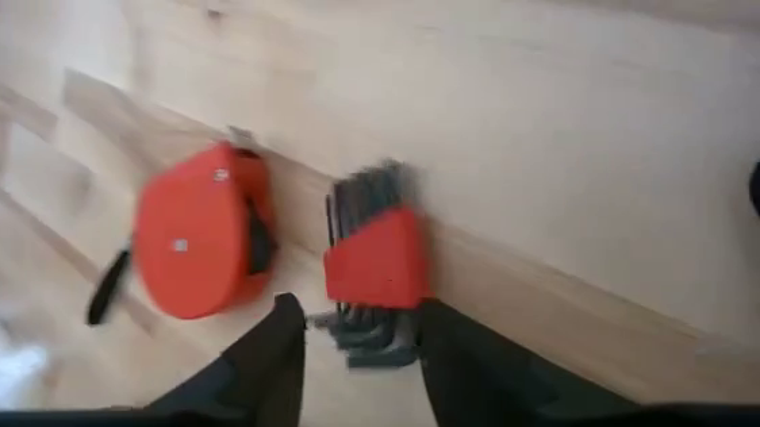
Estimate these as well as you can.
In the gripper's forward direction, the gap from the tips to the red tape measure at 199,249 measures 48 mm.
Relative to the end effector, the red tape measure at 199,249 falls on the left.
